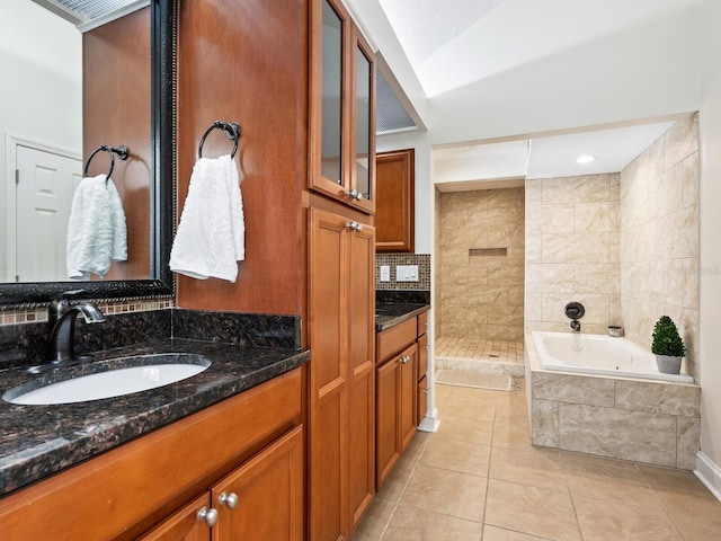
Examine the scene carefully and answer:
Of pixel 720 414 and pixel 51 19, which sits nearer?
pixel 51 19

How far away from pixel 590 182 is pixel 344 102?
351cm

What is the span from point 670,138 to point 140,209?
320 cm

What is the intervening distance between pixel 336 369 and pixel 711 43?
254cm

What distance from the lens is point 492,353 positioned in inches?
171

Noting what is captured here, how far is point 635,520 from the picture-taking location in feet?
5.43

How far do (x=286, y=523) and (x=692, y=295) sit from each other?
8.28 feet

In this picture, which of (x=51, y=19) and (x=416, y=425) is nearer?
(x=51, y=19)

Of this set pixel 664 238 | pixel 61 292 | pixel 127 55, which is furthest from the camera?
pixel 664 238

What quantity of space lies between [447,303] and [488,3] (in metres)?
3.74

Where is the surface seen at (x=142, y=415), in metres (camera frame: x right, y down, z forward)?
(-0.34, 0.23, 0.58)

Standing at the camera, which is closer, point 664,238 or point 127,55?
point 127,55

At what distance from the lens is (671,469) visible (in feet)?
6.85

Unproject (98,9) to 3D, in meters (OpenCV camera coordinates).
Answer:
(-0.79, -0.79, 1.12)

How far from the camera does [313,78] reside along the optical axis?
1.13 meters

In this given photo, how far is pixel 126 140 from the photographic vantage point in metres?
1.20

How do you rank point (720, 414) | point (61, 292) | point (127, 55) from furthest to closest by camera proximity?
1. point (720, 414)
2. point (127, 55)
3. point (61, 292)

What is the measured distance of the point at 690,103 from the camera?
208cm

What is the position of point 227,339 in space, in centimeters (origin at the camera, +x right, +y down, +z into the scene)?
(-42, 22, 117)

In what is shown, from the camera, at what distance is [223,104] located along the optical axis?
1197 mm

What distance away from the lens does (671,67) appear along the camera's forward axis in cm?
209

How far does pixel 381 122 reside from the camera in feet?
8.24

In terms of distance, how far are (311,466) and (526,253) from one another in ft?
12.1
